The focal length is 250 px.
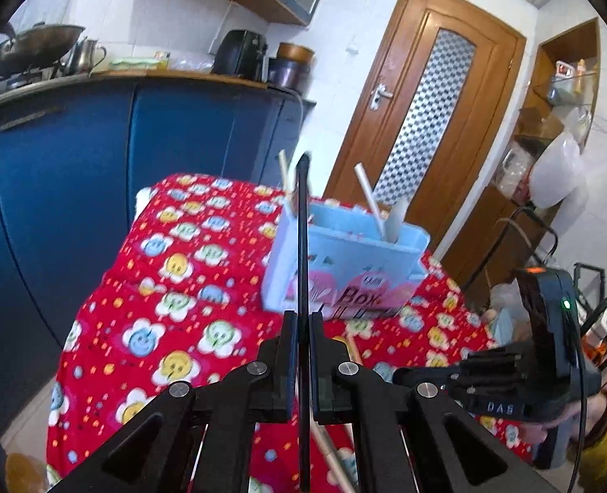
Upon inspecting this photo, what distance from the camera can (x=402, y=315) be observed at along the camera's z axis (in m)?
0.351

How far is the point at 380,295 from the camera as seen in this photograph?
0.280 metres

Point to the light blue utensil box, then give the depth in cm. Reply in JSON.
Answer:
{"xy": [352, 259], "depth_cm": 24.1}

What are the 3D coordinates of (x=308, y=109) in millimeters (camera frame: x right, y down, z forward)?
(32, -892, 1470)

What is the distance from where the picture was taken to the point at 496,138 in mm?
1115

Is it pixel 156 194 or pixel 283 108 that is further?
pixel 283 108

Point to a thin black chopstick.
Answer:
(303,227)

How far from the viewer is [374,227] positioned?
297 millimetres

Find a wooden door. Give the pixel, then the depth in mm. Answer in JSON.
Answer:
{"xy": [434, 117], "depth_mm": 1232}

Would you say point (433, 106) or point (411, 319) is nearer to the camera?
point (411, 319)

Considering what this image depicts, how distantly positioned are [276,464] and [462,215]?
163.7cm

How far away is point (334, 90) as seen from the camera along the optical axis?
54.12 inches

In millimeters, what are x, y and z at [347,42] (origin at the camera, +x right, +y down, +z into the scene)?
(272, -1289, 1191)

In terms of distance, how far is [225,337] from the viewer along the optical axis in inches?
8.62

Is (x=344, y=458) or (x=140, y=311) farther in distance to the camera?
(x=140, y=311)

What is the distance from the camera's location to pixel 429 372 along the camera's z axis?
0.582 feet

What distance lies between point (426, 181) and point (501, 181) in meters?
0.504

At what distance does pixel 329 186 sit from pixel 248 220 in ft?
4.336

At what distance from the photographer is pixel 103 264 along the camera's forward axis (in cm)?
57.9

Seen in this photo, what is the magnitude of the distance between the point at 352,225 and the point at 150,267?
0.797ft
